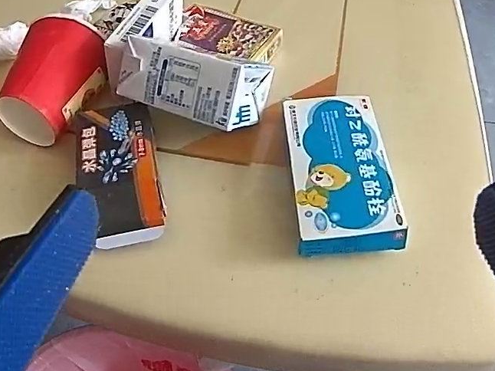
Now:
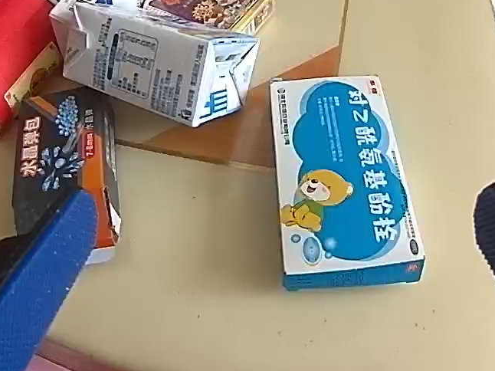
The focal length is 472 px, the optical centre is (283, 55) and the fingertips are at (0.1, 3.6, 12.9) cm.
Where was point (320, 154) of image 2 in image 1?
[325, 152]
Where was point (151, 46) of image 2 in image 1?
[195, 69]
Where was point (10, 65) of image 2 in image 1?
[66, 85]
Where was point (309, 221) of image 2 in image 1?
[318, 201]
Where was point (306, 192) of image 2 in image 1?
[315, 181]
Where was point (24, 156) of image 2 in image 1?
[84, 157]
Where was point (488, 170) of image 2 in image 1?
[458, 168]
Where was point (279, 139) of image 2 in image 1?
[292, 143]
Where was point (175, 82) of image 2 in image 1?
[214, 96]
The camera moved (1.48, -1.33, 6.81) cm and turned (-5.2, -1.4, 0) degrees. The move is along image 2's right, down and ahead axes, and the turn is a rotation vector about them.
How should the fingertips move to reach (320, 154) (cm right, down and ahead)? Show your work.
In image 1: (325, 152)
Lens distortion: small
Corrected for the turn = (325, 152) rotated by (5.2, 1.4, 0) degrees = (336, 108)
Shift in y = 108 - 154 = -46 px
Pixels from centre = 108 - 55 = 53 px
Depth = (focal length * move down - pixels from centre * move ahead) / shift = (472 * (-1.33) - 53 * 6.81) / (-46) = (-627.76 - 360.93) / (-46) = -988.69 / (-46) = 21.5 cm
Right of the camera = (x - centre x) * depth / focal length = (320 - 283) * 21.5 / 472 = 1.7 cm
Down from the camera = (y - centre y) * depth / focal length = (154 - 55) * 21.5 / 472 = 4.5 cm
Offset = (right, down, depth) - fingertips = (1.7, 4.5, 21.5) - (0.1, 3.6, 12.9) = (1.6, 0.9, 8.6) cm
Would the fingertips close on that exact spot? no
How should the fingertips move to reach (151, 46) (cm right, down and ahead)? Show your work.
In image 1: (195, 69)
Lens distortion: small
Corrected for the turn = (195, 69) rotated by (5.2, 1.4, 0) degrees = (207, 26)
Shift in x = 207 - 151 = 56 px
Pixels from centre = 207 - 283 = -76 px
Depth = (focal length * move right - pixels from centre * move ahead) / shift = (472 * 1.48 - (-76) * 6.81) / 56 = (698.56 - (-517.56)) / 56 = 1216.12 / 56 = 21.7 cm
Right of the camera: about -6.3 cm
Down from the camera: about -0.4 cm
Offset = (right, down, depth) - fingertips = (-6.3, -0.4, 21.7) - (0.1, 3.6, 12.9) = (-6.4, -4.0, 8.8) cm
Would the fingertips close on that exact spot? no
